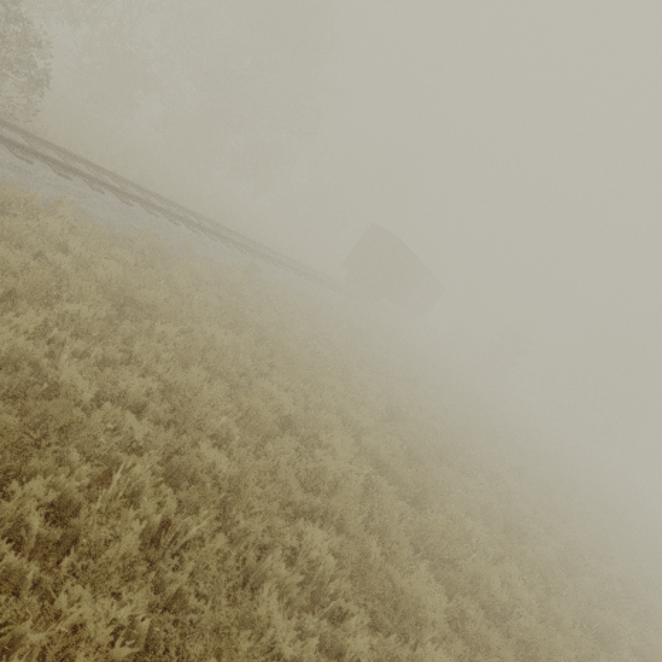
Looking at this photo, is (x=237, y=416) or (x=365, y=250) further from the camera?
(x=365, y=250)

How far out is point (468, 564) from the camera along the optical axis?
7.67m

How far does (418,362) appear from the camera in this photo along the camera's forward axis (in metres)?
25.5

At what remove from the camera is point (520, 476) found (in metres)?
16.9

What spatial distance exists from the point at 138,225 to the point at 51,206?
281 cm

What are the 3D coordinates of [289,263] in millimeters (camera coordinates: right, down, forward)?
(-2253, -3617, 23582)

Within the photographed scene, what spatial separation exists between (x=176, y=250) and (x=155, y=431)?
8.11 metres

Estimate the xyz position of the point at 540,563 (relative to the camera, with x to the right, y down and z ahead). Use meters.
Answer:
(4.14, 4.57, 9.87)

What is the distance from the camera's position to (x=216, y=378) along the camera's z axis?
8257mm

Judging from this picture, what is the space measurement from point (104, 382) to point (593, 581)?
11.9 metres

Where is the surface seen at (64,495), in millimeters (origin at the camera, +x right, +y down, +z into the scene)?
(-2435, 1478, 4156)

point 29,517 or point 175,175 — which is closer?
point 29,517

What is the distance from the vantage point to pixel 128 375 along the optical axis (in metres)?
5.83

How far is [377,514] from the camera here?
7.50 meters

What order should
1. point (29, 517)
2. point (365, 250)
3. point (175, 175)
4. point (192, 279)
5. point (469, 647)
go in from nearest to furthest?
point (29, 517) → point (469, 647) → point (192, 279) → point (175, 175) → point (365, 250)

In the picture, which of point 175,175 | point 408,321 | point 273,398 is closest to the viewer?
point 273,398

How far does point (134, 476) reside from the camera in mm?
4765

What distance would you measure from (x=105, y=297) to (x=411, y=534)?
252 inches

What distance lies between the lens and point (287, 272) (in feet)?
68.9

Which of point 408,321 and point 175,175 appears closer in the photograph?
point 175,175
